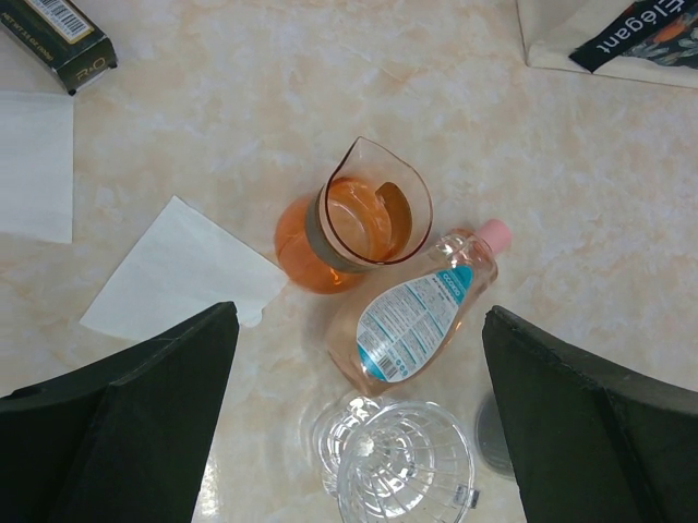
Input: depth of the small dark box located at (51, 27)
Output: 292 mm
Input: Quick check: fingertips to the bottle label located at (404, 327), along the approach axis, how far?
Output: 98 mm
Input: Must the jaws be moved left so they line up with the small dark box located at (51, 27)? Reply YES or NO.
Output: YES
